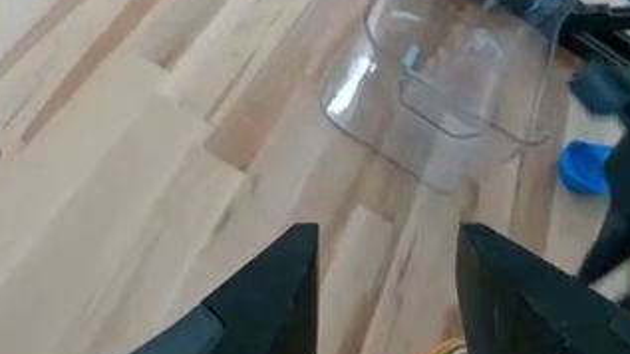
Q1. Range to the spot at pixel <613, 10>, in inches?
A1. 27.8 inches

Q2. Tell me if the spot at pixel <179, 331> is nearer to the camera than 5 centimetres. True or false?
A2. False

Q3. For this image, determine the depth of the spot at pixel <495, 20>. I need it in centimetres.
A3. 71.0 centimetres

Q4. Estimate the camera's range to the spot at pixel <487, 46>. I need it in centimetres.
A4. 68.2 centimetres

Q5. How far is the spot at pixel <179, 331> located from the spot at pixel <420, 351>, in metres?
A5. 0.433 metres

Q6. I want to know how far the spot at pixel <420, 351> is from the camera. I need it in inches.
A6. 18.8 inches

